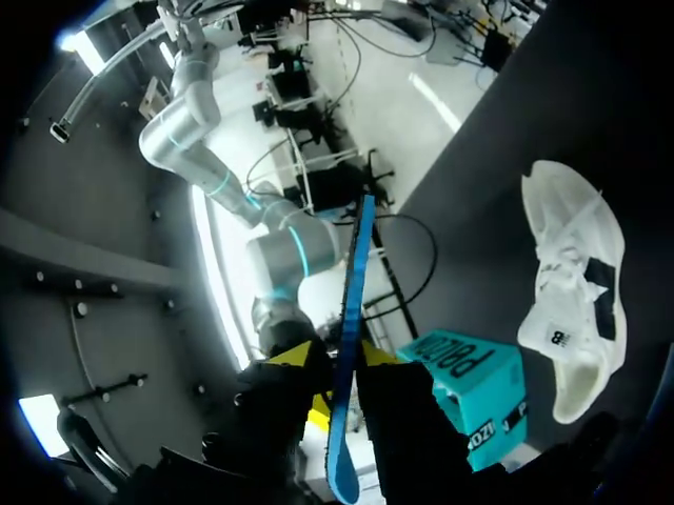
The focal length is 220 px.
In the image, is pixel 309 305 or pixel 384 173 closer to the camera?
pixel 384 173

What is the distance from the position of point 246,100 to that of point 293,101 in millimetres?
1206

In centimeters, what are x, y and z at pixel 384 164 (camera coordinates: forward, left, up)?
(214.0, -49.6, 97.5)

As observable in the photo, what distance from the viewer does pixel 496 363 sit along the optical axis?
0.968 feet

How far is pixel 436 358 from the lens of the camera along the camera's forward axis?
0.453 meters

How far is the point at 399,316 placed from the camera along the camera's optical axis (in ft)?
10.051

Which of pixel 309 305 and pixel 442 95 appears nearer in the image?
pixel 442 95

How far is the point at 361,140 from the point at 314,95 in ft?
6.008

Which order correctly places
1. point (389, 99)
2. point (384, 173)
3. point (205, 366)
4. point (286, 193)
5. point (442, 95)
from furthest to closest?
point (205, 366)
point (384, 173)
point (286, 193)
point (389, 99)
point (442, 95)

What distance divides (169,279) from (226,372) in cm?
158.1

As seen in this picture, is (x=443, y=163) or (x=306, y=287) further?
(x=306, y=287)

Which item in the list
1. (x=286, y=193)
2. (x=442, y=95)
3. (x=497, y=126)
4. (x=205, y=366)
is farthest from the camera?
(x=205, y=366)

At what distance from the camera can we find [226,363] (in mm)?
2707

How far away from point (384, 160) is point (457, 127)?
3.824ft

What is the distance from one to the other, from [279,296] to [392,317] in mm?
2942

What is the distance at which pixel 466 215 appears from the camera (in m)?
0.360

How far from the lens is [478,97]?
0.715m

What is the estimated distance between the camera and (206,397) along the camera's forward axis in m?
2.346

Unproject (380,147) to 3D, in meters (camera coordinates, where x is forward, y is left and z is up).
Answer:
(2.066, -0.448, 1.138)

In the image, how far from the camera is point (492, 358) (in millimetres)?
319

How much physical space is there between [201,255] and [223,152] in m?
1.950

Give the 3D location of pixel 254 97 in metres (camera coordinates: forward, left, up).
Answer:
(3.472, 1.711, 3.322)

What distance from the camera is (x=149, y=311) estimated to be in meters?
2.047
